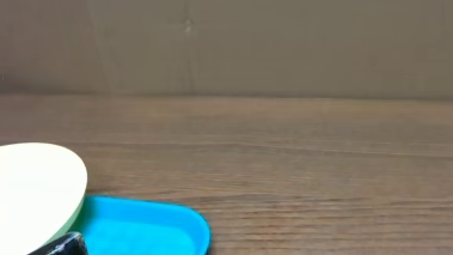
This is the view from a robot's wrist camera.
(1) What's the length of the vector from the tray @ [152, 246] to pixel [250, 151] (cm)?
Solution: 17.5 centimeters
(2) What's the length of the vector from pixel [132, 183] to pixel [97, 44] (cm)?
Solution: 28.8 centimeters
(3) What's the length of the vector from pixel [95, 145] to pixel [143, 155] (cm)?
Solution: 7.1 centimeters
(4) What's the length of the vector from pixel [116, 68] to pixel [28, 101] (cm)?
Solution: 15.9 centimeters
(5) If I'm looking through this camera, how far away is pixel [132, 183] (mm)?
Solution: 445 millimeters
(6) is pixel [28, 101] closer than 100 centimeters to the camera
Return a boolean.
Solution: true
